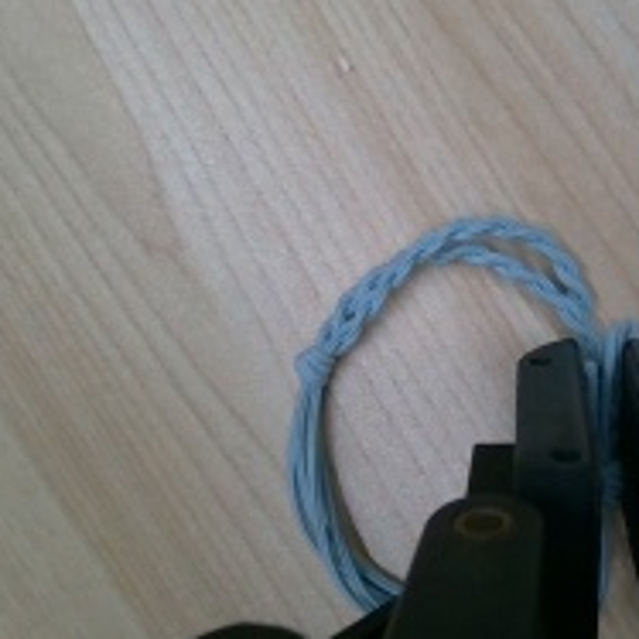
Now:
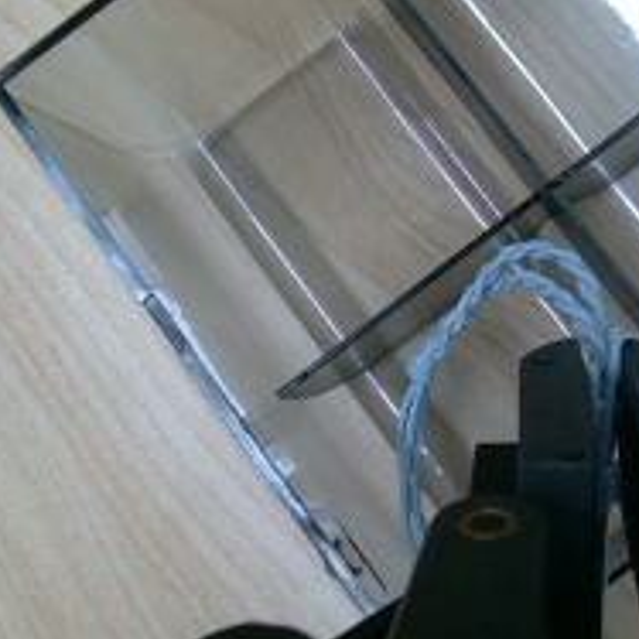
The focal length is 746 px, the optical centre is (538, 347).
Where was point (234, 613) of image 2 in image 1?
out of view
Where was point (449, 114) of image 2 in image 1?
out of view
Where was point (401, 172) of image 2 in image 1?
out of view
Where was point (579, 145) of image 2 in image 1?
out of view
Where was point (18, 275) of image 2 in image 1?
out of view
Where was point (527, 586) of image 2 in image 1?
on the gripper
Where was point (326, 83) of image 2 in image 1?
out of view
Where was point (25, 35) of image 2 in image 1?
out of view
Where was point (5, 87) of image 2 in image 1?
out of view
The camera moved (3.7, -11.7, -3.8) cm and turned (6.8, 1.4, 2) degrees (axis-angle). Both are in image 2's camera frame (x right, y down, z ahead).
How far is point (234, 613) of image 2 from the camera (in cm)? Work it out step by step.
Match in image 1: out of view, so can't triangulate
Depth ≈ 15.3 cm
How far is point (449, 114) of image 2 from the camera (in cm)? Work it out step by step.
Match in image 1: out of view, so can't triangulate
Depth ≈ 15.5 cm
